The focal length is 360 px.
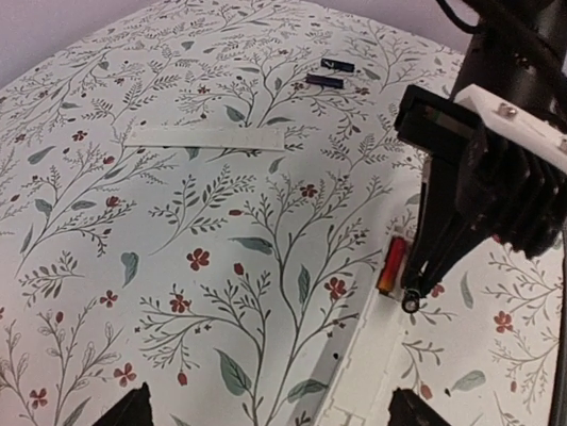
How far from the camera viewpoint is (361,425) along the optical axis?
0.529 ft

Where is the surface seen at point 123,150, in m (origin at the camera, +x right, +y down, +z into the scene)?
(-0.147, -0.059, 0.310)

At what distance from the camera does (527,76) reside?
146 millimetres

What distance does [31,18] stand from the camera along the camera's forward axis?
0.40 metres

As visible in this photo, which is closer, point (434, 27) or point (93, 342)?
point (93, 342)

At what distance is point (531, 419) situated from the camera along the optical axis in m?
0.18

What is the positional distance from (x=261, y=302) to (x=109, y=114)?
26.5cm

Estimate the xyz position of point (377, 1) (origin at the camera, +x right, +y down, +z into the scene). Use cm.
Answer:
(17.5, -39.0, 57.9)

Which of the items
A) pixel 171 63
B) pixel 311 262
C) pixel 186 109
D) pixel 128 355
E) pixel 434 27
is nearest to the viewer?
pixel 128 355

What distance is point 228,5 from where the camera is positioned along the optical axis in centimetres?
57.0

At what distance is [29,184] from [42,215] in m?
0.05

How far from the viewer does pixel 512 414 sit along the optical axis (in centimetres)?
18.2

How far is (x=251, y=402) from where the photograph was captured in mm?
186

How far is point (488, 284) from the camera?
24.6cm

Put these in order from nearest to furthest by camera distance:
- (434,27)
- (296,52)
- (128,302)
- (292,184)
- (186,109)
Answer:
(128,302), (292,184), (186,109), (296,52), (434,27)

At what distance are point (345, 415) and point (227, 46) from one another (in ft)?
1.49

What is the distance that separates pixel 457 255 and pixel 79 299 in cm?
23.8

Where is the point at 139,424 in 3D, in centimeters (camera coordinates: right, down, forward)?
(-3.7, 5.4, 7.7)

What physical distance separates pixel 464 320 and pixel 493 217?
0.546ft

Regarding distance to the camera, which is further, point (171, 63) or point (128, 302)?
point (171, 63)

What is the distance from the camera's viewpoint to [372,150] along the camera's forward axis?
1.090 feet

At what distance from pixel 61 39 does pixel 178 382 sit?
0.56 metres

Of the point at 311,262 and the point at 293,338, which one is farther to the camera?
the point at 311,262
